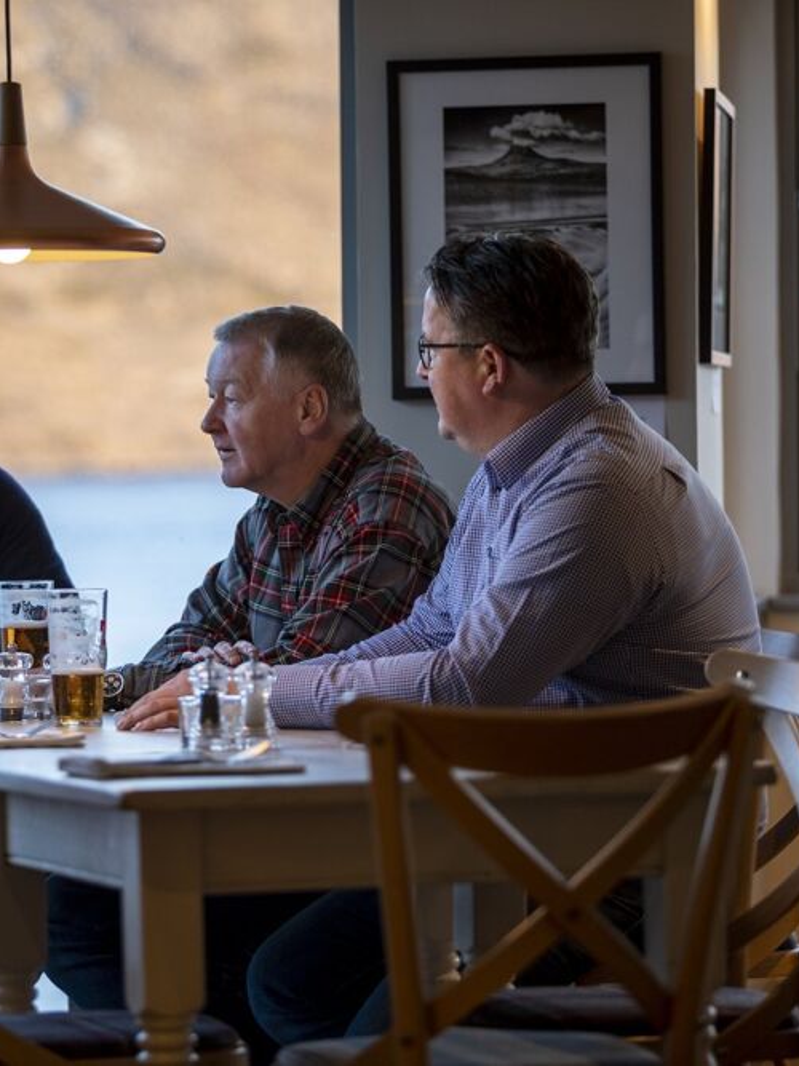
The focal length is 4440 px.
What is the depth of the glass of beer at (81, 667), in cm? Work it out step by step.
Endpoints: (77, 588), (77, 728)
Actual size ≈ 19.2 cm
Size in the image = 728 − 588 = 140 px
Distance = focal length × actual size / size in the image = 4440 × 19.2 / 140 = 608.9 cm
